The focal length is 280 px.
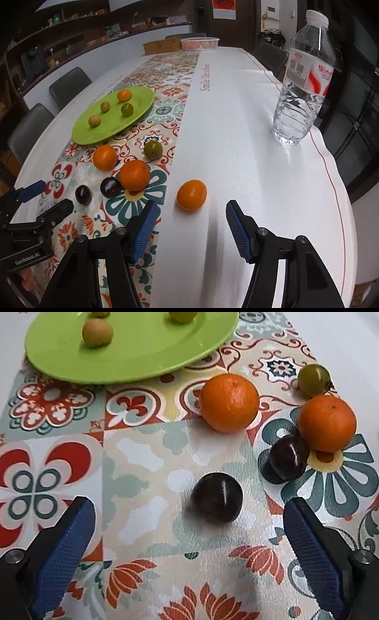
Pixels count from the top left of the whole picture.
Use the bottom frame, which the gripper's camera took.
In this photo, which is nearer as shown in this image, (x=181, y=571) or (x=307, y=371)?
(x=181, y=571)

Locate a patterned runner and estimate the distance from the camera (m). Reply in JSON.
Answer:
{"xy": [148, 480], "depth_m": 0.171}

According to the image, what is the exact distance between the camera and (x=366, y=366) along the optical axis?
22.9 cm

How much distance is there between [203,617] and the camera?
131mm

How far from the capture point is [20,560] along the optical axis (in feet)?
0.24

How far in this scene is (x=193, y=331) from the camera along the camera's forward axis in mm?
237

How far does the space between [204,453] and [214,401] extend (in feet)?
0.12

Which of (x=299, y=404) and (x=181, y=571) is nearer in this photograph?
(x=181, y=571)

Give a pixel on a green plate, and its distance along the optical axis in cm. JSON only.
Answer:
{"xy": [132, 353], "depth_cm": 22.6}

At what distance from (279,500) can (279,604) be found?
6.3 cm

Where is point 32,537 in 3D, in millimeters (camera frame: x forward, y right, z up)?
(151, -97, -48)

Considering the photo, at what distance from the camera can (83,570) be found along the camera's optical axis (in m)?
0.14

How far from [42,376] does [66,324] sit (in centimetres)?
7.3

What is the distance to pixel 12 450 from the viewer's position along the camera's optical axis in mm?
182

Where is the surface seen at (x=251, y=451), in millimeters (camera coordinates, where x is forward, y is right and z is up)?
(182, 41, 9)

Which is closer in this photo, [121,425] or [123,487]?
[123,487]

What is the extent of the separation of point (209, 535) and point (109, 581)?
0.203ft

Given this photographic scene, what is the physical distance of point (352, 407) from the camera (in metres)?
0.20

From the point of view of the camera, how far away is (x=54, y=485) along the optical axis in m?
0.17
